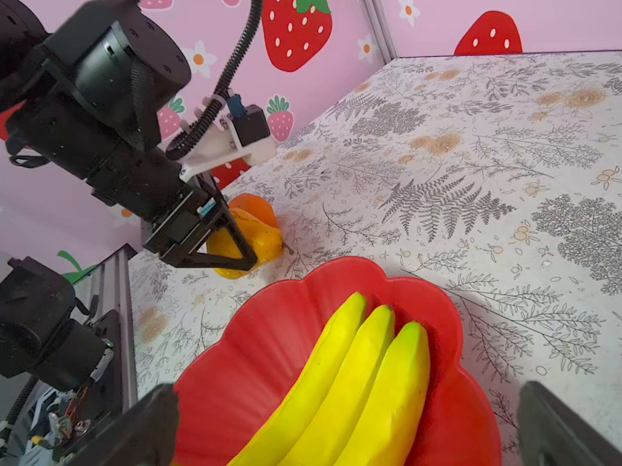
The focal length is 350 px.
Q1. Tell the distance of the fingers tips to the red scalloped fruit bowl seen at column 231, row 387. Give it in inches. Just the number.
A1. 9.6

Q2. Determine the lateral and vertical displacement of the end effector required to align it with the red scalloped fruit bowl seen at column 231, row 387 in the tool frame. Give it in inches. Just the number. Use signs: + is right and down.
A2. -4.0, 6.8

